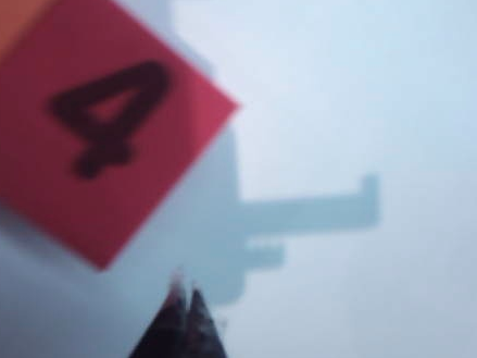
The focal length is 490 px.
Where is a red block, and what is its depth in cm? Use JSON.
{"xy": [90, 118], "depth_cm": 11.4}
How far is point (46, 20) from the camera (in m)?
0.111
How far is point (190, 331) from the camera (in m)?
0.082
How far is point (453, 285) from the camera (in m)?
0.190
